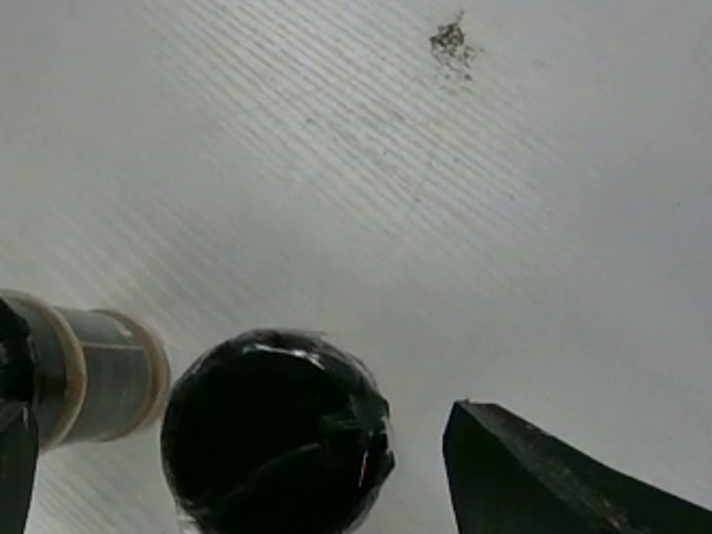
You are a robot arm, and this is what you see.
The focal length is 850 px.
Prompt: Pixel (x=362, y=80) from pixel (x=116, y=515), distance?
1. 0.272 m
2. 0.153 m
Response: 2. 0.153 m

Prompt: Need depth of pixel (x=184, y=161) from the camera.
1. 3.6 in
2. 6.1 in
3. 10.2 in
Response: 3. 10.2 in

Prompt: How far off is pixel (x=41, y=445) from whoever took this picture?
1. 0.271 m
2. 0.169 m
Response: 2. 0.169 m

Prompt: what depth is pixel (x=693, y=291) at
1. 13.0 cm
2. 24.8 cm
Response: 2. 24.8 cm

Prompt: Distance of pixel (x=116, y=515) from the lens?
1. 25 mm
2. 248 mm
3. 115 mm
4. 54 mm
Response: 2. 248 mm

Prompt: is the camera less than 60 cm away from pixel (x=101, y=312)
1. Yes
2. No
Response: 1. Yes

